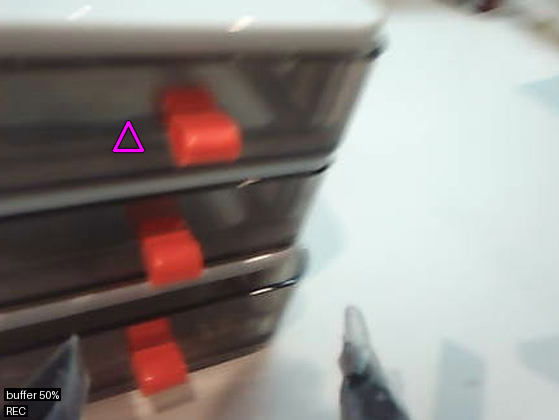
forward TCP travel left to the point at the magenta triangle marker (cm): 7.8
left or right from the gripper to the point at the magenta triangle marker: left
